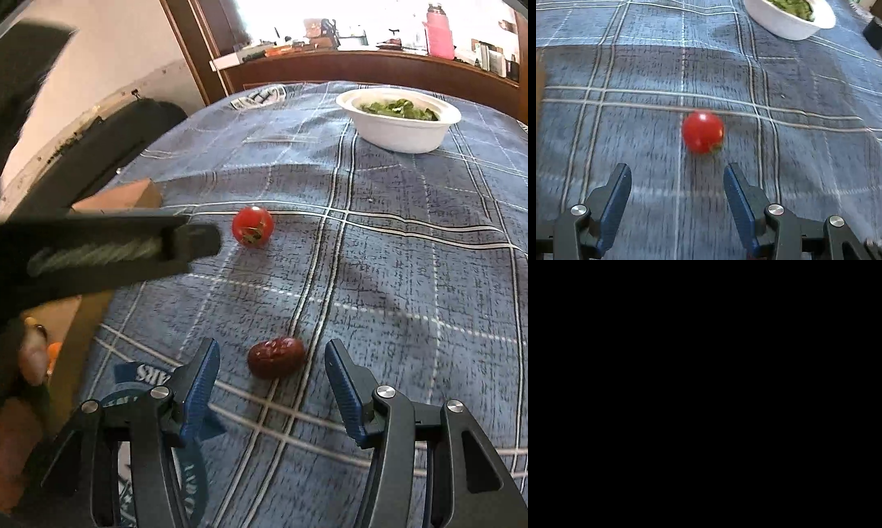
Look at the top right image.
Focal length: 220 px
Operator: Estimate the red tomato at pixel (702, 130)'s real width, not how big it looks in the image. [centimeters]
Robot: 3.2
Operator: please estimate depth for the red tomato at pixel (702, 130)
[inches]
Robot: 6.1
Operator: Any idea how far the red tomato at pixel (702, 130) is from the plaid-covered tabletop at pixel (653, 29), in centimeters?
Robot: 13.9
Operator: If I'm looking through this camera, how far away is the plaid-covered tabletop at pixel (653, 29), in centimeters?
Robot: 23.2
